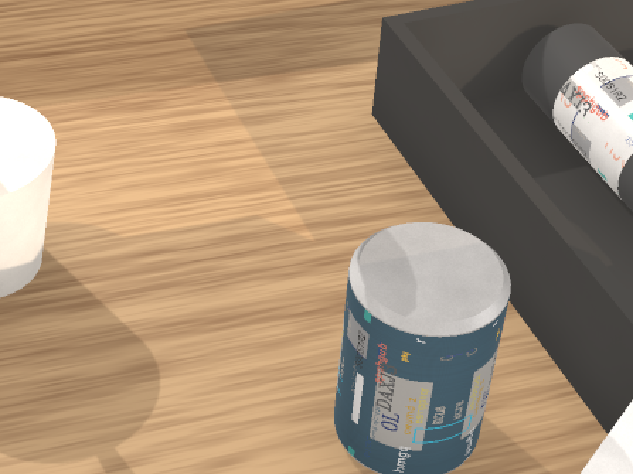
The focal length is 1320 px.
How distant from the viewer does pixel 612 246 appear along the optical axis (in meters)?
0.78

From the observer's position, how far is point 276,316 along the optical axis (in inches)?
28.52

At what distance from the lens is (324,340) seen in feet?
2.34

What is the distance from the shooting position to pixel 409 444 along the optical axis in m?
0.62

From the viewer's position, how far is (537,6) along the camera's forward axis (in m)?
0.85

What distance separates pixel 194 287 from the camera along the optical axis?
737 mm

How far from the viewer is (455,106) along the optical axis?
751 mm

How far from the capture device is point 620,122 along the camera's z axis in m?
0.78

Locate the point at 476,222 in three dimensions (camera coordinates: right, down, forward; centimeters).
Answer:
(9.2, -0.8, 76.0)

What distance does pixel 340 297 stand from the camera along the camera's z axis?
738mm
